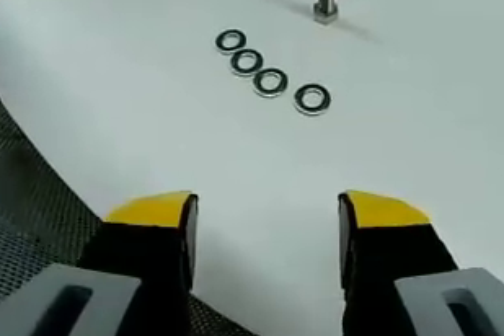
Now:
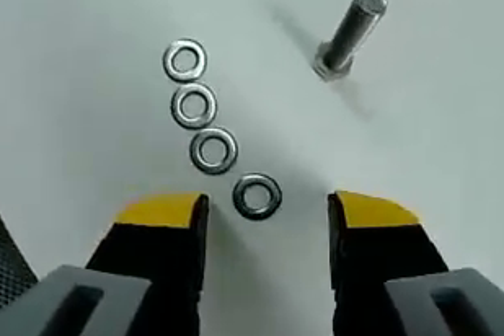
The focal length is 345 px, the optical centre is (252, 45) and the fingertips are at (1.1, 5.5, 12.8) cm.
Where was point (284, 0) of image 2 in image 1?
out of view
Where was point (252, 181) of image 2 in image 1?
[306, 85]
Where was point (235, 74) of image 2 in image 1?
[266, 37]
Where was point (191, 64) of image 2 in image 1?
[235, 41]
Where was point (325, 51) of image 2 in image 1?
[318, 6]
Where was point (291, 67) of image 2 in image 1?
[299, 24]
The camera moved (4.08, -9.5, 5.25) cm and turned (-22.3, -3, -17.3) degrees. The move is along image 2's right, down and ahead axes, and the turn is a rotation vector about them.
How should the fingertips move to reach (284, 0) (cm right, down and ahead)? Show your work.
In image 1: out of view, so can't triangulate
Depth ≈ 16.1 cm
Right of the camera = (x − centre x) × depth / focal length = (284 − 252) × 16.1 / 345 = 1.5 cm
Down from the camera = (y − centre y) × depth / focal length = (0 − 45) × 16.1 / 345 = -2.1 cm
Offset = (right, down, depth) − fingertips = (1.5, -2.1, 16.1) − (1.1, 5.5, 12.8) = (0.4, -7.6, 3.3) cm
Between the fingers? no
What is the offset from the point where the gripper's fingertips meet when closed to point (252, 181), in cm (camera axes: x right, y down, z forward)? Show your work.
In image 1: (306, 85)
Lens distortion: small
Without the rotation = (306, 85) rotated by (22.3, 3, 17.3) degrees = (332, -32)
Shift in y = -32 − 181 = -213 px
Pixels from centre = -32 − 45 = -77 px
Depth = (focal length × move down − pixels from centre × move ahead) / shift = (345 × (-9.5) − (-77) × 5.25) / (-213) = (-3277.5 − (-404.25)) / (-213) = -2873.25 / (-213) = 13.5 cm
Right of the camera ≈ 0.0 cm
Down from the camera ≈ 5.6 cm
Offset = (right, down, depth) − fingertips = (0.0, 5.6, 13.5) − (1.1, 5.5, 12.8) = (-1.1, 0.1, 0.7) cm
Between the fingers? maybe
